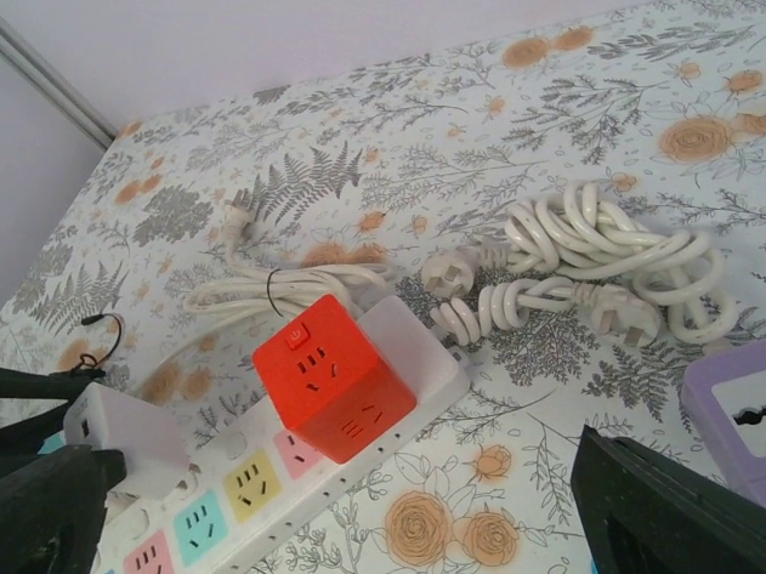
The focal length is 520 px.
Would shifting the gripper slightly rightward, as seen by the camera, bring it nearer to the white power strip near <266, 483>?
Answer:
no
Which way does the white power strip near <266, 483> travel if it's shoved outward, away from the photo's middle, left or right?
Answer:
left
